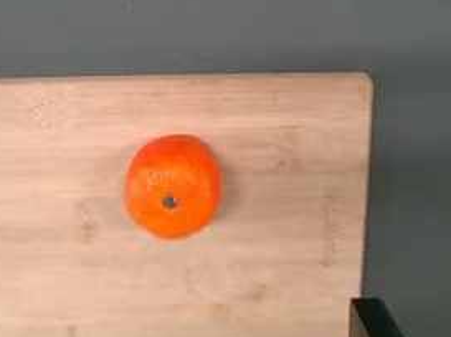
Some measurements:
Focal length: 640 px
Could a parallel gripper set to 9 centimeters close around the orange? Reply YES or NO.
YES
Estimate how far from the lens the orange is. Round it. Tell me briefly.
Somewhere near 42 centimeters.
